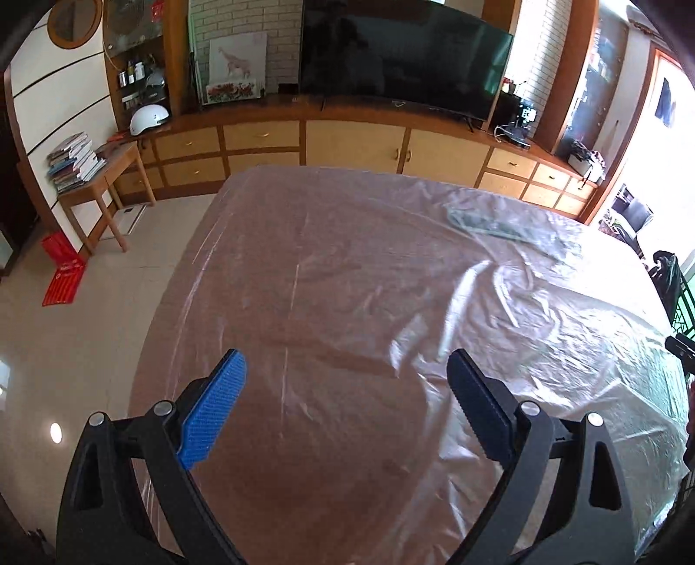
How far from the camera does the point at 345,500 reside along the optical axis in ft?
0.300

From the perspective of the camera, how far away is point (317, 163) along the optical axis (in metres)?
1.407

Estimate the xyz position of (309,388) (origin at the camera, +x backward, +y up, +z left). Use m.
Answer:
(-0.124, -0.051, 0.017)

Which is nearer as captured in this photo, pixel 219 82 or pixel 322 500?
pixel 322 500

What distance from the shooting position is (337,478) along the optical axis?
0.098 meters

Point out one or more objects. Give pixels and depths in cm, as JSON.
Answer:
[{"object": "tabletop", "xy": [269, 478], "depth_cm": 9.5}, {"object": "raised creases", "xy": [482, 278], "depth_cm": 18.0}]

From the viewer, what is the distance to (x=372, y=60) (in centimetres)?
107.2

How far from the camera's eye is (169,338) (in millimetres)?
130

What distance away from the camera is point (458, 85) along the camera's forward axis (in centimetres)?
116.0

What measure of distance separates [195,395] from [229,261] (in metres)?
0.109

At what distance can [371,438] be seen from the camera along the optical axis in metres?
0.111

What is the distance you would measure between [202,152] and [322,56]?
861 mm

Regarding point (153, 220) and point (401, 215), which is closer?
point (401, 215)

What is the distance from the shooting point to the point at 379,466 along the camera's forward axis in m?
0.103

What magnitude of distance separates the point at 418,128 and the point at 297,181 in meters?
1.362

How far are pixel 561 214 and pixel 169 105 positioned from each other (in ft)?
10.418

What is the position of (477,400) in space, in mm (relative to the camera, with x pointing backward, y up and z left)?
(-80, -41, -47)
